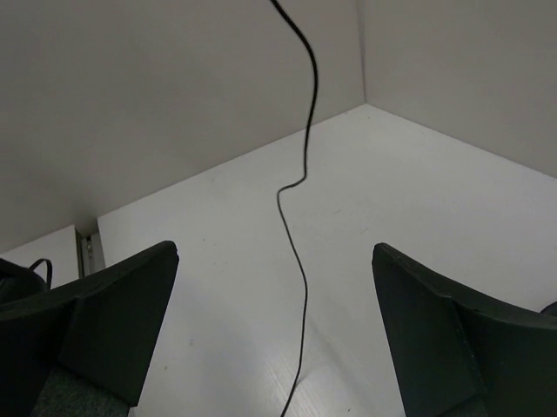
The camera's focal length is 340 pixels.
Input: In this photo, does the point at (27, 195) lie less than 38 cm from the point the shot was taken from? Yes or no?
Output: no
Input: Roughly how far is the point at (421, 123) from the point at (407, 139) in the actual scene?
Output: 71 mm
